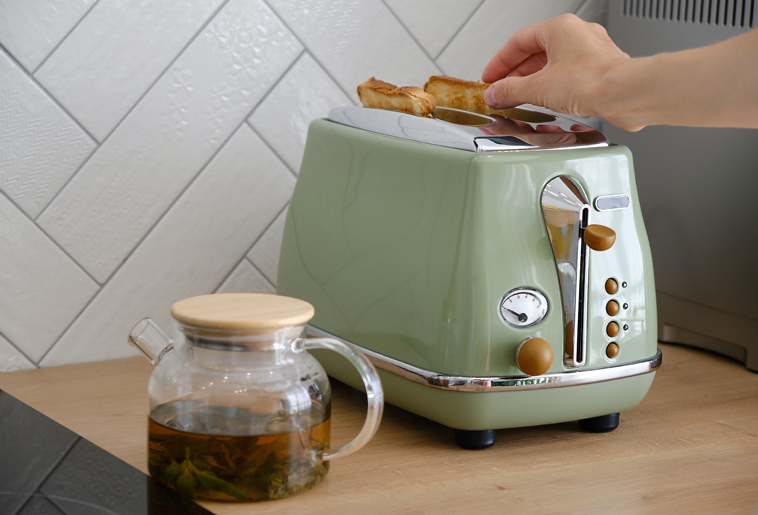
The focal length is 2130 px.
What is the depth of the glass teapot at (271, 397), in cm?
139.8
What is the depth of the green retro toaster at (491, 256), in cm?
149.1
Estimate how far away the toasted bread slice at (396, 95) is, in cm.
158.8
